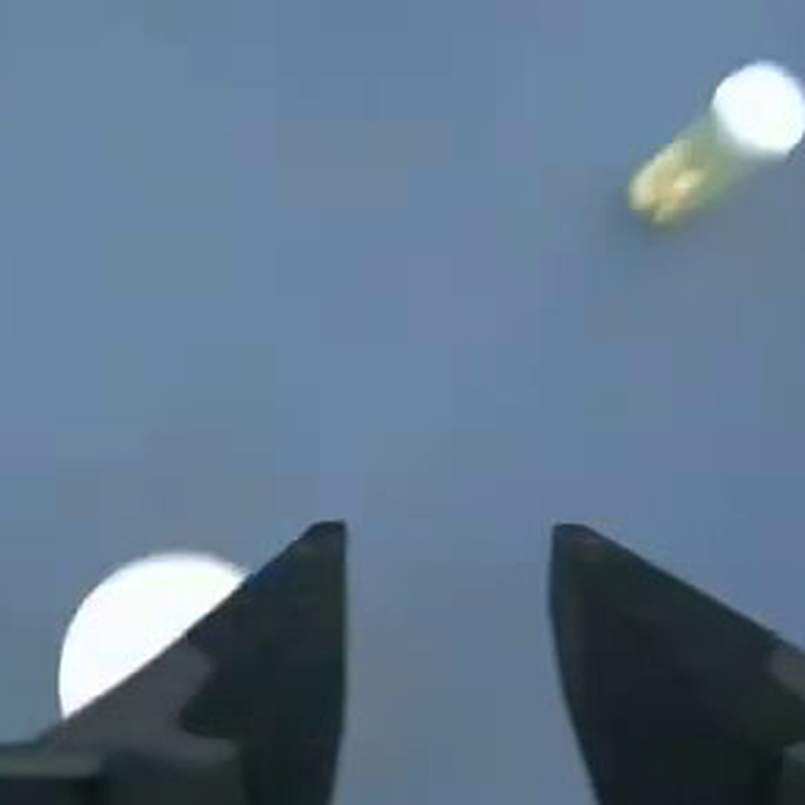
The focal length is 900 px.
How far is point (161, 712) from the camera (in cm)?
6.1
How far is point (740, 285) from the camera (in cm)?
31.5
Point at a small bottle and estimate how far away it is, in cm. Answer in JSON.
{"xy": [745, 133], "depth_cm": 25.3}
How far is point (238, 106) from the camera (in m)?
0.279
